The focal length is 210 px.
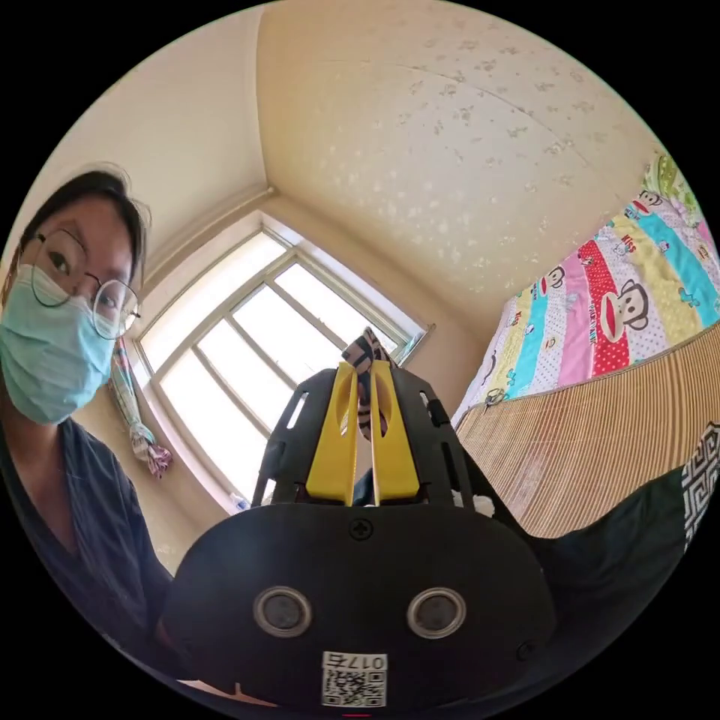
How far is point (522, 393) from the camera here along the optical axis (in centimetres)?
52.5

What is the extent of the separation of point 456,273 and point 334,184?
114.9 centimetres

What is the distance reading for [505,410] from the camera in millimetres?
544

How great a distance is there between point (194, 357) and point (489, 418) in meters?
1.96

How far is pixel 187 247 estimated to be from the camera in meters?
1.35

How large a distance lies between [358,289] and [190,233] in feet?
5.72

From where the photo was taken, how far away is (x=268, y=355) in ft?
4.80

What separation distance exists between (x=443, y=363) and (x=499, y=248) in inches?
32.07

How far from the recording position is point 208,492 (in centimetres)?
96.4

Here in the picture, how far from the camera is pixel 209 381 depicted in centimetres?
136.1

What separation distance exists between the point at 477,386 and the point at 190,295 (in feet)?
7.78

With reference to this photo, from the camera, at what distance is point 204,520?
90.4 cm

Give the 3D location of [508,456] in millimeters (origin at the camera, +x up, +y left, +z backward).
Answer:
(-231, -383, -416)

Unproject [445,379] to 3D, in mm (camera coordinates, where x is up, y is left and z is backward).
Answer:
(-96, -593, -1338)

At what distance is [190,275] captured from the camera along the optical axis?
4.960 ft

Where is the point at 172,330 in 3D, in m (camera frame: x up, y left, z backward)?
(0.316, 1.694, -1.445)

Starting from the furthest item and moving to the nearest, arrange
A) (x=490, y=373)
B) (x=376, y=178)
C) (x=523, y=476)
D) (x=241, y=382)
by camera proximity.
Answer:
1. (x=241, y=382)
2. (x=376, y=178)
3. (x=490, y=373)
4. (x=523, y=476)

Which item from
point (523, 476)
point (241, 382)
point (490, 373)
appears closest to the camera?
point (523, 476)

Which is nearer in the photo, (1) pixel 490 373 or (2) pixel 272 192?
(1) pixel 490 373

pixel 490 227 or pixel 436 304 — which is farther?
pixel 436 304

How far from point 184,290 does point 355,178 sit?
182.9 cm

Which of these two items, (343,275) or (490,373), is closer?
(490,373)

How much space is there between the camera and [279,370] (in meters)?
1.44
